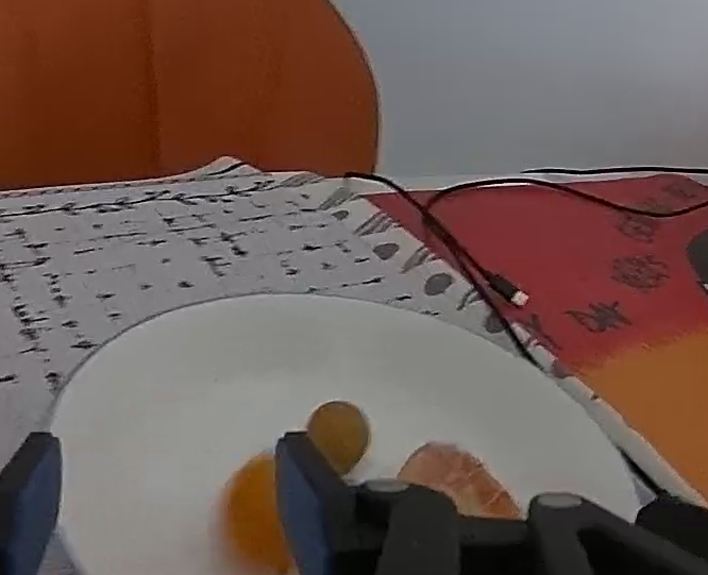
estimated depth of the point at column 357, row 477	0.298 metres
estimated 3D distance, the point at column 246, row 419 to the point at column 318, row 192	0.274 metres
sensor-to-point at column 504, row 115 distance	1.093 metres
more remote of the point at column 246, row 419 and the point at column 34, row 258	the point at column 34, row 258
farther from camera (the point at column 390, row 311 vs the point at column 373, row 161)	the point at column 373, row 161
